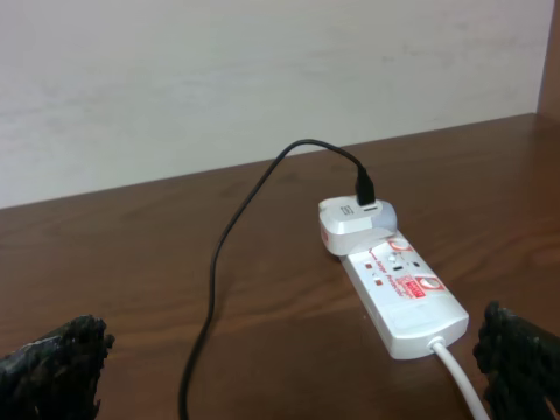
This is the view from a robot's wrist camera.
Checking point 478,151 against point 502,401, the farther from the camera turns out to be point 478,151.
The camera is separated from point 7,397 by 7 centimeters.
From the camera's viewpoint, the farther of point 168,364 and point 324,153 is point 324,153.
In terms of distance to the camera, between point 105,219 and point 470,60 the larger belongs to point 470,60.
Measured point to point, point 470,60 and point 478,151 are 16 centimeters apart.
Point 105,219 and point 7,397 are 50 centimeters apart.
